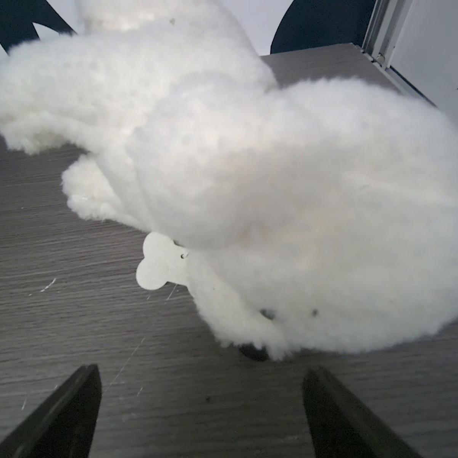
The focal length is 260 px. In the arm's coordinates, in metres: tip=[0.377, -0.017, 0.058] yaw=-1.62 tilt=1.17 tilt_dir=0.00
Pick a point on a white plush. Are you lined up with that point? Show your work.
White plush: pixel (250, 178)
Going straight down, the gripper lands at: (220, 400)
Offset right in the image ≈ 0.018 m
Offset up in the image ≈ 0.032 m
Image right, in the arm's axes = (cos(yaw), sin(yaw)) = (cos(-1.62), sin(-1.62)) = (-0.049, -0.999)
Image up, in the arm's axes = (-sin(yaw), cos(yaw)) = (0.999, -0.049)
Move = offset right × image right + offset up × image up = 0.018 × (-0.049, -0.999) + 0.032 × (0.999, -0.049) = (0.031, -0.020) m
New position = tip + move = (0.377, -0.017) + (0.031, -0.020) = (0.408, -0.037) m
Length of the move = √(0.031² + (-0.020)²) = 0.037 m
Lined up (within 0.02 m)? 0.037 ≥ 0.02, so no
